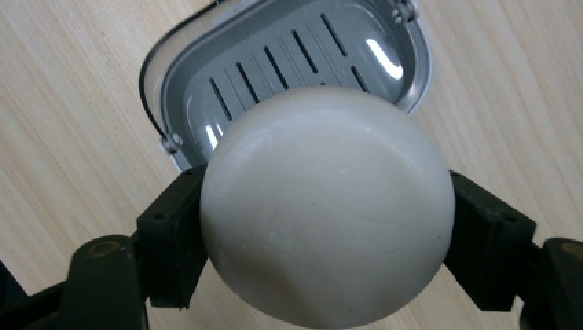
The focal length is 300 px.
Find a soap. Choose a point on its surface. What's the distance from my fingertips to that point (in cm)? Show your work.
Where the fingertips would meet: at (314, 182), depth ~ 11.2 cm
Soap: at (329, 201), depth ~ 6.8 cm
Ahead = object depth - fingertip depth = 6.8 - 11.2 = -4.4 cm
Right of the fingertips ~ 0.0 cm
Down from the fingertips ~ 0.2 cm
Straight-line distance = sqrt(ahead**2 + right**2 + down**2) = sqrt((-4.4)**2 + 0.0**2 + 0.2**2) = 4.4 cm
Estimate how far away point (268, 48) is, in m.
0.167
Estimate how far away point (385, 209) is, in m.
0.068
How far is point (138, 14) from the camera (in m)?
0.178
